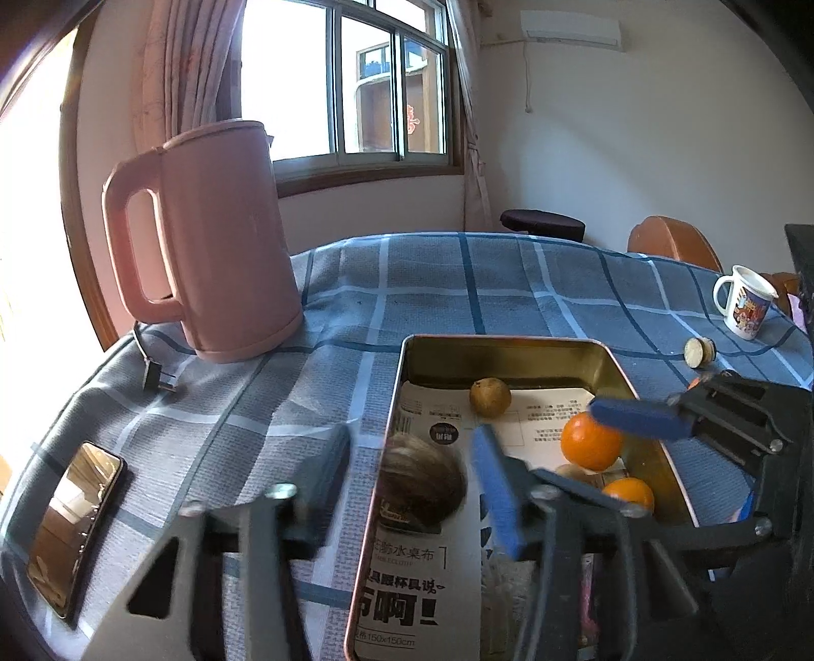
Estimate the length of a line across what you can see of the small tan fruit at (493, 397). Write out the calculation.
Actual span ≈ 2.8 cm
Edges: (469, 397), (511, 397)
Span in pixels = 511 - 469 = 42 px
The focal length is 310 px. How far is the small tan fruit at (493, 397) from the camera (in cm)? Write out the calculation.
Distance from the camera = focal length · actual span / span in pixels = 310 · 2.8 / 42 = 20.7 cm
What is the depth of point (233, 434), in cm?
19.0
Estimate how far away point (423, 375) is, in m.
0.233
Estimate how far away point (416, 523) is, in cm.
14.1
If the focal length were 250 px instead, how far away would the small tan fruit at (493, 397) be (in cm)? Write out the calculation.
Distance from the camera = focal length · actual span / span in pixels = 250 · 2.8 / 42 = 16.7 cm
